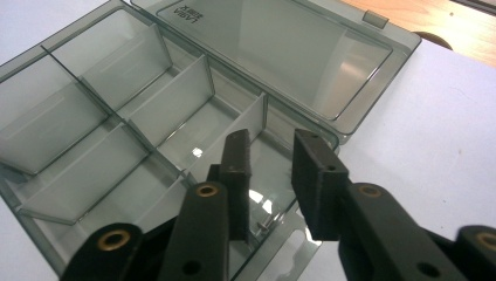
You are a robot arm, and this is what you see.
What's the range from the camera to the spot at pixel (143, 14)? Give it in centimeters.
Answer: About 18.9 centimeters
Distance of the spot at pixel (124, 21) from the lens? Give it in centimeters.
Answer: About 20.4 centimeters
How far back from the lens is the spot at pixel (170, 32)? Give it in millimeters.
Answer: About 179 millimeters
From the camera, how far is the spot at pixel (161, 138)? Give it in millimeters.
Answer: About 174 millimeters
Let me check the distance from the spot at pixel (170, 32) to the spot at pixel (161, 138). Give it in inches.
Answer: About 3.0 inches
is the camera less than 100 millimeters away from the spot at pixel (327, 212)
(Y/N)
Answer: Y
